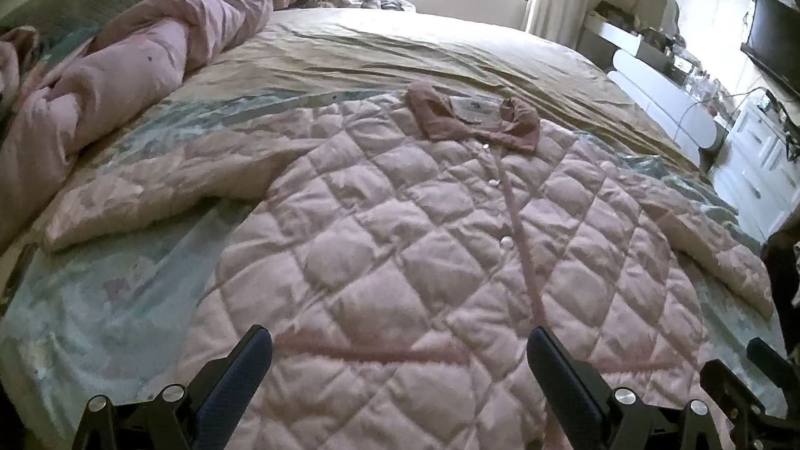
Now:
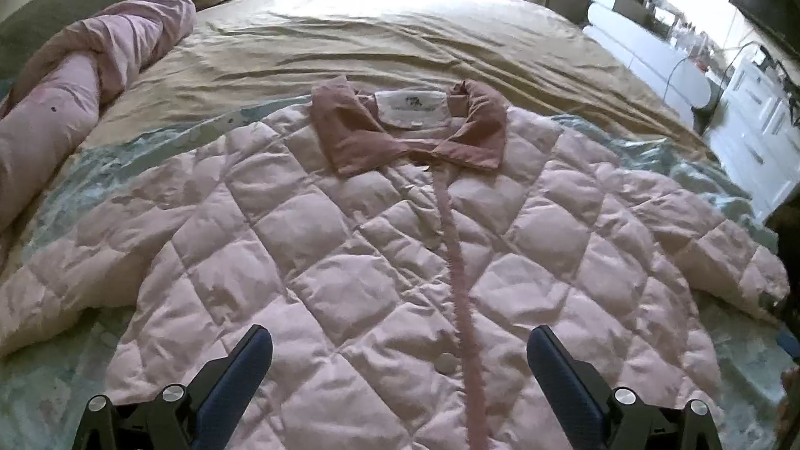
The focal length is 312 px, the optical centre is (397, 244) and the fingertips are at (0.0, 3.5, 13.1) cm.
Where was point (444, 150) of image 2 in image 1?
[498, 137]
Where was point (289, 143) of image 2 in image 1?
[392, 115]
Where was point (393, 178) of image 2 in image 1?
[466, 146]
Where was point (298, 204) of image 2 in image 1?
[403, 151]
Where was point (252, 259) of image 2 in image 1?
[372, 175]
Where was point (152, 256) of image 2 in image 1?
[287, 163]
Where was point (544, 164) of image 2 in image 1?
[564, 155]
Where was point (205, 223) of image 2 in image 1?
[335, 150]
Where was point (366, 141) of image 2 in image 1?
[448, 122]
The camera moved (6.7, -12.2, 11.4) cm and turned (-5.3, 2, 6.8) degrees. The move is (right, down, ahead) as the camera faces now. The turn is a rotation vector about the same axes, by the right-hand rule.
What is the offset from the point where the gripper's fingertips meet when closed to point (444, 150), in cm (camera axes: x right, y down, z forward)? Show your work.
Same point in image 1: (498, 137)
Lens distortion: too large to triangulate
Depth by eye ≈ 31.0 cm
Right of the camera ≈ 4.9 cm
Down from the camera ≈ -9.7 cm
From the fingertips = (right, down, depth) - fingertips = (4.9, -9.7, 31.0) - (0.0, 3.5, 13.1) = (4.9, -13.2, 17.9) cm
Between the fingers? no
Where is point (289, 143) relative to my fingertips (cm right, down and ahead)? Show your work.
Same point in image 1: (392, 115)
Lens distortion: too large to triangulate
Depth by eye ≈ 30.5 cm
Right of the camera ≈ -11.4 cm
Down from the camera ≈ -10.7 cm
From the fingertips = (right, down, depth) - fingertips = (-11.4, -10.7, 30.5) - (0.0, 3.5, 13.1) = (-11.4, -14.2, 17.4) cm
Between the fingers? no
